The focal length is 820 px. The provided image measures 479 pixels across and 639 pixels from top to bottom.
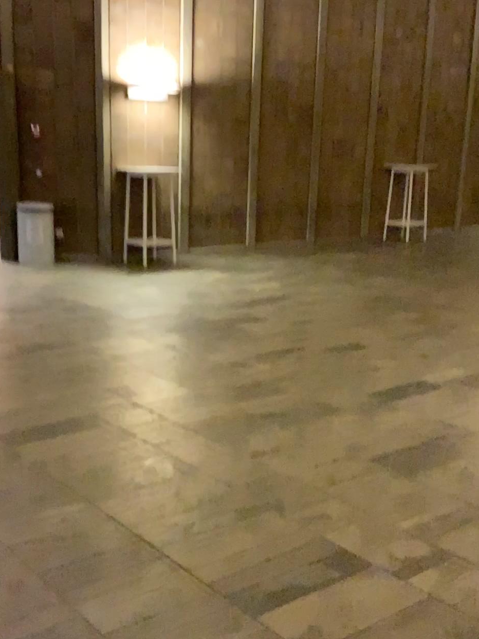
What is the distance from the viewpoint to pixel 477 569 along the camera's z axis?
3.08m

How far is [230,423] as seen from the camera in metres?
4.58

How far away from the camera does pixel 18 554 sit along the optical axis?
306 centimetres

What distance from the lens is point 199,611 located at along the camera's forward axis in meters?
2.74

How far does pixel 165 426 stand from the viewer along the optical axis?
4491 mm

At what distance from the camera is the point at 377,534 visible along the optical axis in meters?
3.34

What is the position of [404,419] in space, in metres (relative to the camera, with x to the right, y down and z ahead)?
(0.94, 0.57, 4.71)

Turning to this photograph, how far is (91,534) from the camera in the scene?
3246 mm

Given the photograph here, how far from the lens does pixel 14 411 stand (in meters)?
4.65

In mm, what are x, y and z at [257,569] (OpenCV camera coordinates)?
(68, 934, 3038)

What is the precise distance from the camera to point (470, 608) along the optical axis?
2.82 meters
